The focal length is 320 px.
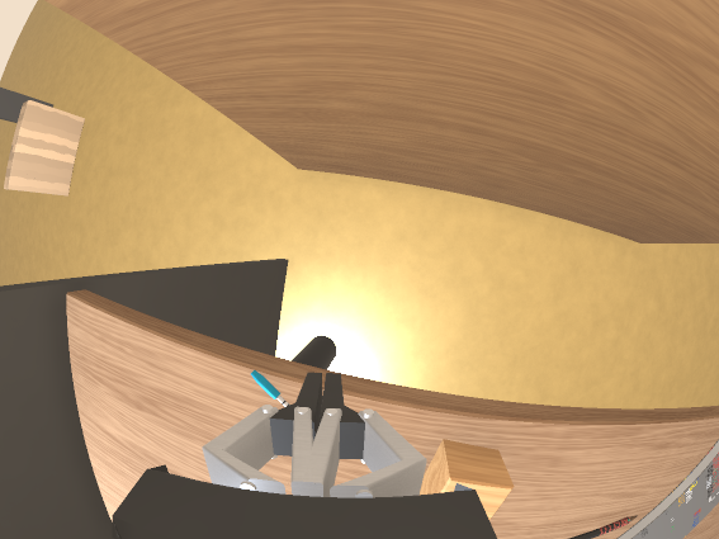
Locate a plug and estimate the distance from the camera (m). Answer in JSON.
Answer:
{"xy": [269, 387], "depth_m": 0.194}

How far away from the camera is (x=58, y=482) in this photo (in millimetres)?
186

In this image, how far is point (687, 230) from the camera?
45.7 cm

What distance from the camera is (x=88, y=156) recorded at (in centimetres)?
103.9

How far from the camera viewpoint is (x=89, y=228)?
1.053m

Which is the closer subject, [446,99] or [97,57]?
[446,99]

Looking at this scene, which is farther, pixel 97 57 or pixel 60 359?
pixel 97 57

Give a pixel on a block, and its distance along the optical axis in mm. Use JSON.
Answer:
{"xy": [469, 472], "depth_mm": 152}

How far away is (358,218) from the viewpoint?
899 millimetres

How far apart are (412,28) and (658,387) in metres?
1.437

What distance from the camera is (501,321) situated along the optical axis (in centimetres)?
86.3

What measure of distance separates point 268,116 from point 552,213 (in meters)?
0.790

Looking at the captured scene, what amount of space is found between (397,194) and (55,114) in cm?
160.2

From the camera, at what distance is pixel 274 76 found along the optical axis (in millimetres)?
334

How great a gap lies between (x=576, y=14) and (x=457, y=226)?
74.4cm

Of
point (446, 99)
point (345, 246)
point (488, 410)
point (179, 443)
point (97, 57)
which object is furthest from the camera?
point (97, 57)

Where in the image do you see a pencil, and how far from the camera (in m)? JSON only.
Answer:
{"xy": [580, 538], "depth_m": 0.169}

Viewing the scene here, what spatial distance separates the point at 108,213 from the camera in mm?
1029

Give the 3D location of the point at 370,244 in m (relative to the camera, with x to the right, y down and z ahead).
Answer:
(0.033, -0.072, 0.899)

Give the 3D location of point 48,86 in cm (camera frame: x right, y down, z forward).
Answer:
(-204.3, -123.1, 109.3)
